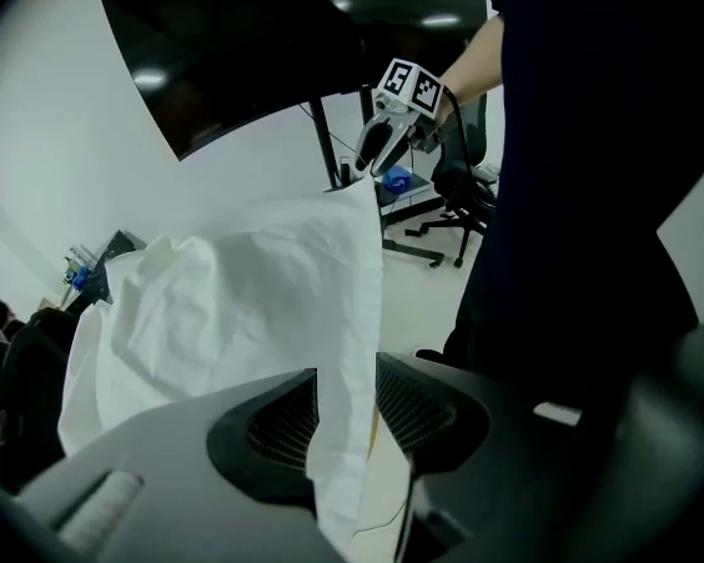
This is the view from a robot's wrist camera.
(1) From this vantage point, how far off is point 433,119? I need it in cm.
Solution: around 22.7 centimeters
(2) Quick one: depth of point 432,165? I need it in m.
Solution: around 1.128 meters
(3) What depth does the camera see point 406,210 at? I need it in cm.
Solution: around 142.4 centimeters
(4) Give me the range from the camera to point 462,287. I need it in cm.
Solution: around 109.1 centimeters
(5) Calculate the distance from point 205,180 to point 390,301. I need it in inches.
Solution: around 48.9 inches
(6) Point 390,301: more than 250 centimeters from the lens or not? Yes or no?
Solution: no
